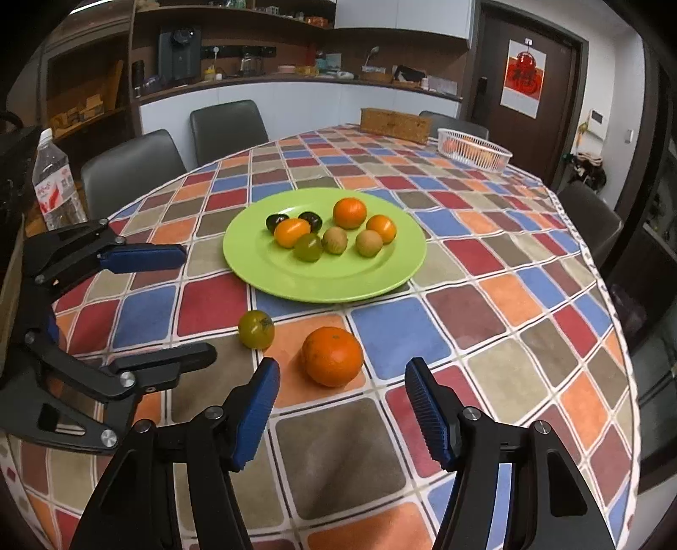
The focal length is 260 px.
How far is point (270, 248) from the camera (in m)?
0.270
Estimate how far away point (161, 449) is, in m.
0.059
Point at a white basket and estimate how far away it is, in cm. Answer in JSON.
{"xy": [464, 147], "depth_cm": 64.5}
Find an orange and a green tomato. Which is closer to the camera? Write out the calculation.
Orange: pixel (332, 358), depth: about 15.3 cm
Green tomato: pixel (309, 245), depth: about 24.4 cm
Comparison: 15.3 < 24.4
Closer to the camera: orange
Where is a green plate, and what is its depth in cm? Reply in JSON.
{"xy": [346, 277], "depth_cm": 23.8}
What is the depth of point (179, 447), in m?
0.061
